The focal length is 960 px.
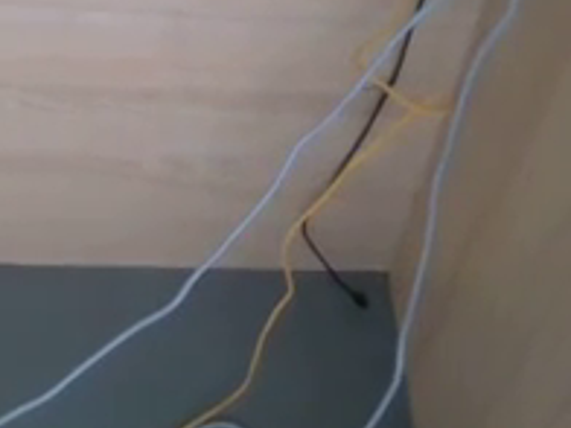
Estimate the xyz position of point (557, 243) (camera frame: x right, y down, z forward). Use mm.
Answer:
(249, 26, 927)

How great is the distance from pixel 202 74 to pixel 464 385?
0.460 meters

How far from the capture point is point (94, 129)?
3.883 ft

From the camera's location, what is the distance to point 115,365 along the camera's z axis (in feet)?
4.316

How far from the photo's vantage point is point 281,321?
1380mm

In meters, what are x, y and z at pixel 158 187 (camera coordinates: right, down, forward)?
(-0.163, -0.032, 1.276)

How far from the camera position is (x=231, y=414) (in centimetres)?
129.8

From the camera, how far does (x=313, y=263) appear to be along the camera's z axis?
141.8cm

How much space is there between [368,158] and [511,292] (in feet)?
0.975

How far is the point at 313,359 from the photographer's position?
135.5cm

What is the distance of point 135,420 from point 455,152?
1.729 feet

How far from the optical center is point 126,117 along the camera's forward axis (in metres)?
1.173

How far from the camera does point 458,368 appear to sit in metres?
1.168

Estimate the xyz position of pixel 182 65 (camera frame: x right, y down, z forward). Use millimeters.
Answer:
(-116, -168, 1114)

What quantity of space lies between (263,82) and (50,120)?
0.262m

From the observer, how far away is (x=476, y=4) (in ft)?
3.468
